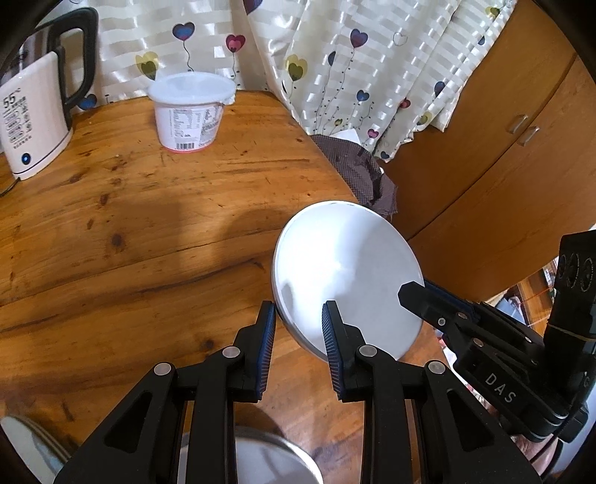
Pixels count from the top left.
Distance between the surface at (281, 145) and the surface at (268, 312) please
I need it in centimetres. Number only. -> 30.9
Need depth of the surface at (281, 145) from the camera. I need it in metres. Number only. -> 0.342
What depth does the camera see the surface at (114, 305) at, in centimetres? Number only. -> 15.2
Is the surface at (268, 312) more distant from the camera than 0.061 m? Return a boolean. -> true
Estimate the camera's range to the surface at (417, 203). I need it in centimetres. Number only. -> 83.9
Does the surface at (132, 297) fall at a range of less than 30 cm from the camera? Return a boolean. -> true
